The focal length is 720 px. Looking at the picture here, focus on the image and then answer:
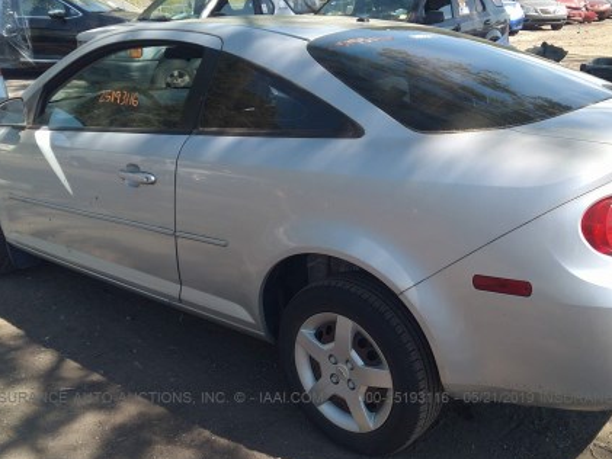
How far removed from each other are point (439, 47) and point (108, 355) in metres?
2.19

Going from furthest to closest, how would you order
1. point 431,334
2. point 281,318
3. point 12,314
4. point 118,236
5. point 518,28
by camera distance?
point 518,28 → point 12,314 → point 118,236 → point 281,318 → point 431,334

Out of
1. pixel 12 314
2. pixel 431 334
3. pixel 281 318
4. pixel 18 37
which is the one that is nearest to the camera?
pixel 431 334

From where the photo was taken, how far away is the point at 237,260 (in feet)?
9.74

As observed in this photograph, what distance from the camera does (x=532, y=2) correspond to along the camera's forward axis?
25.5m

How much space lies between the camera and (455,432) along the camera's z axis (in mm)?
2931

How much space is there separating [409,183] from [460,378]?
687 millimetres

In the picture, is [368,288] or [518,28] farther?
[518,28]

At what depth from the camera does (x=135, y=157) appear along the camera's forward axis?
10.8ft

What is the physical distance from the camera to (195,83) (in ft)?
10.5

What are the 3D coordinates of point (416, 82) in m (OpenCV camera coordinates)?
(0.43, -0.58, 2.79)

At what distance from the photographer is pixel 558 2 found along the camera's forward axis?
87.5ft

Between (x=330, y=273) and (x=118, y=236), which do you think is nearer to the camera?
(x=330, y=273)

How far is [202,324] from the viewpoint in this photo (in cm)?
394

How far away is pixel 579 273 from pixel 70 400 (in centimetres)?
227

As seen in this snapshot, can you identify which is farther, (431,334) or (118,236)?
(118,236)

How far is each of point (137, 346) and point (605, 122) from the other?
247 cm

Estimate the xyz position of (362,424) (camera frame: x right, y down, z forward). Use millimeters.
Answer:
(217, 745, 2732)

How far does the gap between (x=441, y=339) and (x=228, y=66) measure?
1.49 meters

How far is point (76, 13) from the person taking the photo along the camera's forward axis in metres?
12.3

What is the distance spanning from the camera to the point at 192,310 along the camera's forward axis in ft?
10.8

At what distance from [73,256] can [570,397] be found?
2620 millimetres

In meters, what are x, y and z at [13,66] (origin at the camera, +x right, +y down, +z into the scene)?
(-4.87, -2.73, 12.24)
